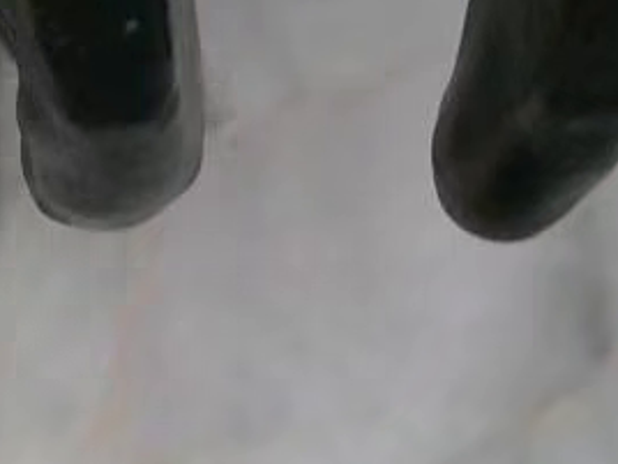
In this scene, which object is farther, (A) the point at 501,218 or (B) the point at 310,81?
(B) the point at 310,81

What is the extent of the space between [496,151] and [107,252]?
0.566m

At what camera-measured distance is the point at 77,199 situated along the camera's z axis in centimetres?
9.2

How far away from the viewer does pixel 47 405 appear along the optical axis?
617mm

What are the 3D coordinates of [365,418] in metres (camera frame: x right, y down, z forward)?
(0.037, 0.126, 0.643)

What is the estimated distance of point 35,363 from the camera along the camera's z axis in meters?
0.619

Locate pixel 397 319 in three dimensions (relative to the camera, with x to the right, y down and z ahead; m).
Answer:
(0.059, 0.059, 0.649)

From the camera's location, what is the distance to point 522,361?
0.661 meters

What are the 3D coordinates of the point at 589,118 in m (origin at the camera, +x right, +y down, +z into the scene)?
(0.022, -0.009, 0.076)

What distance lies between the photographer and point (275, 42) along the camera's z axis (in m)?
0.642

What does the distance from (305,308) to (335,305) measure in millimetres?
21

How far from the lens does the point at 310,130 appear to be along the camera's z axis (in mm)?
644

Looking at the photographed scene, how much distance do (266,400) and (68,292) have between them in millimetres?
153

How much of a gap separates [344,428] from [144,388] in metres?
0.138

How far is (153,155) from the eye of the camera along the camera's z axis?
85 mm

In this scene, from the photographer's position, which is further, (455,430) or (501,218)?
(455,430)

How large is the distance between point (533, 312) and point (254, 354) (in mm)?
195

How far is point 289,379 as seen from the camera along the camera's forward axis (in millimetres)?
641

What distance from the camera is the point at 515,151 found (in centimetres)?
8.6

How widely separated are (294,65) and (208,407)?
0.239 meters
